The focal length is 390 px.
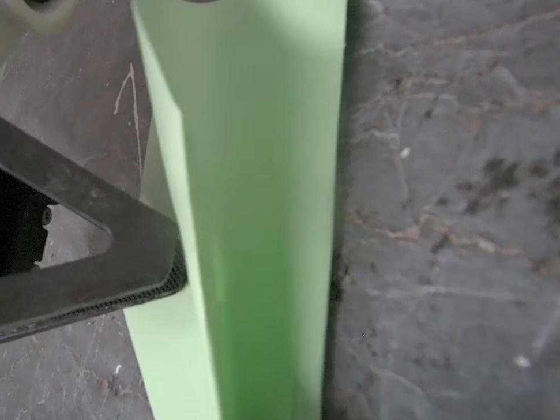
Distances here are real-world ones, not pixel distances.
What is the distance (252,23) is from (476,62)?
0.068 m

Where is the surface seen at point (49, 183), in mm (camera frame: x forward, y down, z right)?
(85, -6, -54)

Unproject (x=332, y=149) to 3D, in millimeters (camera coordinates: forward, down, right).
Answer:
(97, -13, 12)

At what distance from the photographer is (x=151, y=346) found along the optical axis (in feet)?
0.419

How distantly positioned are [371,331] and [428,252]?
0.062ft

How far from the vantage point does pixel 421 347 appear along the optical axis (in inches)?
2.99

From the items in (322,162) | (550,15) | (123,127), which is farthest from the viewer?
(123,127)

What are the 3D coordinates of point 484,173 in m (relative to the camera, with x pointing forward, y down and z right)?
(0.077, -0.006, 0.037)

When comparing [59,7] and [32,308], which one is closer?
[32,308]

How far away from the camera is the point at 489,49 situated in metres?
0.081

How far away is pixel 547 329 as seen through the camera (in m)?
0.066

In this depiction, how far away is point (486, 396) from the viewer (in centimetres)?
6.8

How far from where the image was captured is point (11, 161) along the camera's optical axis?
0.082 metres

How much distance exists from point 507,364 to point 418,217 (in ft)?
0.093

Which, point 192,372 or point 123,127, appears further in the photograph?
point 123,127

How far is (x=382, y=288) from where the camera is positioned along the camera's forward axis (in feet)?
0.273

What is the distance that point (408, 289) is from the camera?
8.0cm

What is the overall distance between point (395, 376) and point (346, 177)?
4.2cm

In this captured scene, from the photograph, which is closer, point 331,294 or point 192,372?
point 331,294

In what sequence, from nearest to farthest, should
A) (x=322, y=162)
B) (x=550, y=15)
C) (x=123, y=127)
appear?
(x=550, y=15)
(x=322, y=162)
(x=123, y=127)

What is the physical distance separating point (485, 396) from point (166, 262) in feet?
0.224

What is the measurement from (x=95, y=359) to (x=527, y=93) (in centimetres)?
16.3

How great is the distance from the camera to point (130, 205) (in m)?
0.091
